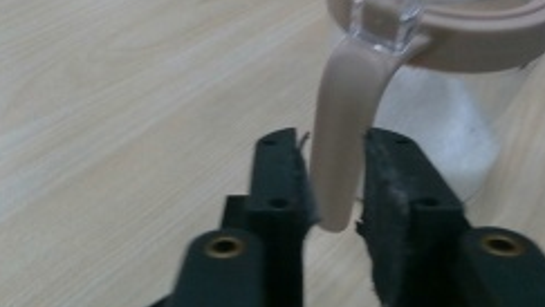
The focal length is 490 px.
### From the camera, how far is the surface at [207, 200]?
It's about 20.7cm away.

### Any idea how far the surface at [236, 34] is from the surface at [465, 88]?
Roughly 17.0cm in a straight line.

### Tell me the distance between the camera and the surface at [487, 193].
The depth is 20.9cm.

